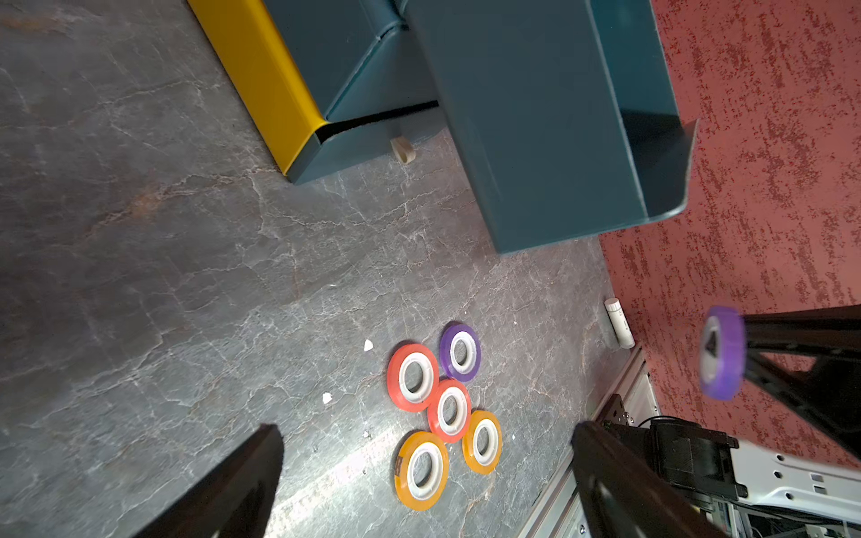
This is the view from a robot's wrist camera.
Input: How far to the side of the end effector does the purple roll located at 458,333 lie?
Output: right: 3.3 centimeters
Input: From the fingertips, how far forward (along the gripper axis) is the purple roll located at 458,333?
Output: 19.2 centimeters
